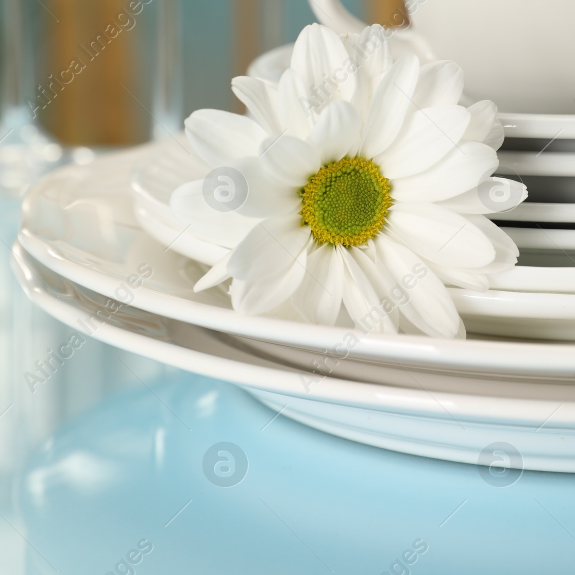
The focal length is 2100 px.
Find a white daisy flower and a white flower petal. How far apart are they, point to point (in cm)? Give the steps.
White daisy flower: pixel (352, 189), depth ≈ 48.0 cm
White flower petal: pixel (448, 174), depth ≈ 46.7 cm
Difference across the image ≈ 2.2 cm
Depth difference = 48.0 - 46.7 = 1.3 cm
Total distance = √(difference across the image² + depth difference²) = √(2.2² + 1.3²) = 2.6 cm
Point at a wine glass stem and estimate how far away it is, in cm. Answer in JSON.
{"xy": [166, 24], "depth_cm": 75.7}
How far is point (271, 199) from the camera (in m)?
0.470
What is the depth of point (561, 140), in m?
0.480
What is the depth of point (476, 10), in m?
0.535
